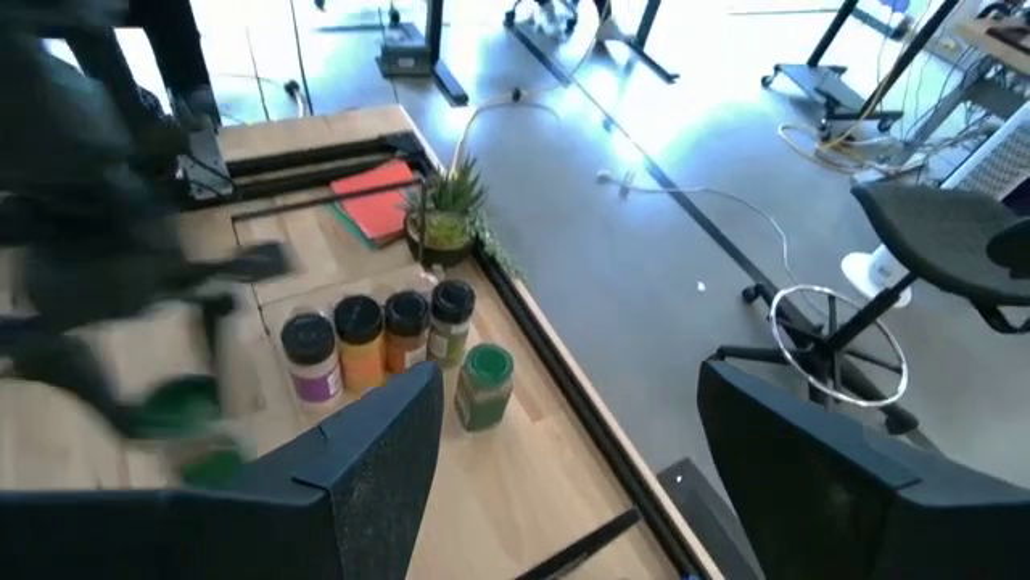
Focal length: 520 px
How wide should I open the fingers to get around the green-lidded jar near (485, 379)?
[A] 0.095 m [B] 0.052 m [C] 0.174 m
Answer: [B] 0.052 m
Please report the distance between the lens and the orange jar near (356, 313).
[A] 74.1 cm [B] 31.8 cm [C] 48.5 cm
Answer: [C] 48.5 cm
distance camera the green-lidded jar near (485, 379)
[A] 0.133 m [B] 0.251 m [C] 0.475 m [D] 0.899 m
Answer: [C] 0.475 m
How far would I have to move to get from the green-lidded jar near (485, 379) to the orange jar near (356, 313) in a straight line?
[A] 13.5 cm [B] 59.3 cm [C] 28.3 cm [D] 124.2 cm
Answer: [A] 13.5 cm
